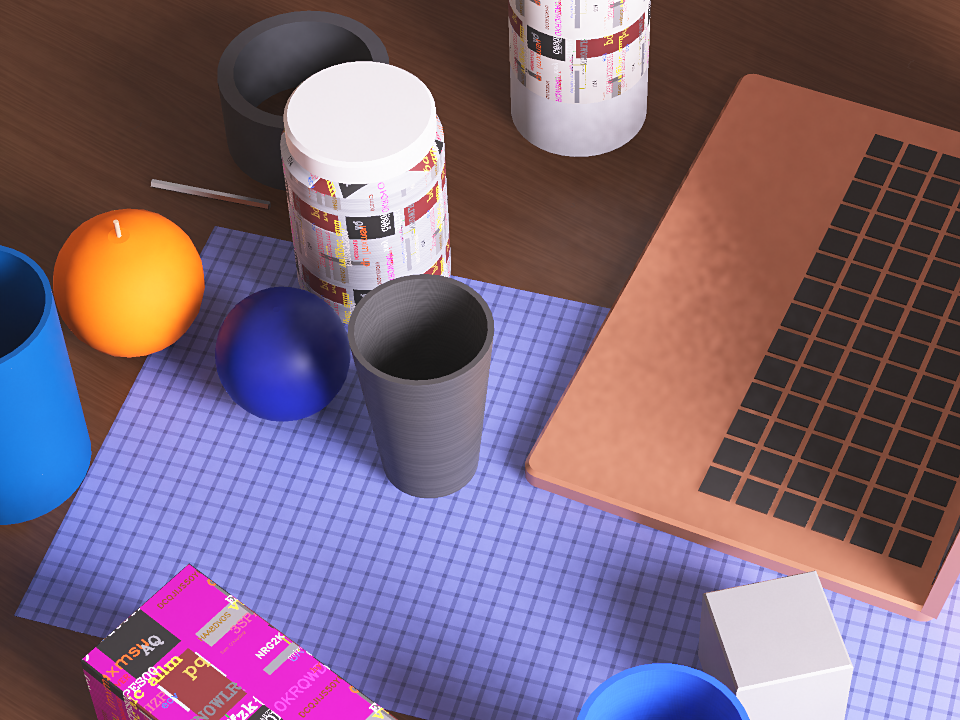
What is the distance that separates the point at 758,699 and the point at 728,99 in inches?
16.00

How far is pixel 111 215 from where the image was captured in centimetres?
116.2

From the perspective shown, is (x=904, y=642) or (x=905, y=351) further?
(x=905, y=351)

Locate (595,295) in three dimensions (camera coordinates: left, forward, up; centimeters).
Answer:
(-6.0, 120.8, 3.4)

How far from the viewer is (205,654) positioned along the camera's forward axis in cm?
99.1

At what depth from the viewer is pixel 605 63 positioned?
1223mm

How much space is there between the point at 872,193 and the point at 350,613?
0.370 m

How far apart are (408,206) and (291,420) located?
12.0 cm

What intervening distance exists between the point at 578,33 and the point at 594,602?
1.008 ft

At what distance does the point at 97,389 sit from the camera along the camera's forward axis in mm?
1177

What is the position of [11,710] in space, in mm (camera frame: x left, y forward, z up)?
(214, 1056, -160)

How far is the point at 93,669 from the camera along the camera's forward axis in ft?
3.242

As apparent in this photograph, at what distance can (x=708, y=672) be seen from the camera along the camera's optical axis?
104.5 centimetres

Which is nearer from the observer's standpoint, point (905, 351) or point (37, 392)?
point (37, 392)

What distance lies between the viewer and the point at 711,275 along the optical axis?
119.8 cm

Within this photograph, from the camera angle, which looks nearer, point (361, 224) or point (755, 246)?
point (361, 224)

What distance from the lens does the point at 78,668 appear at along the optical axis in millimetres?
1069
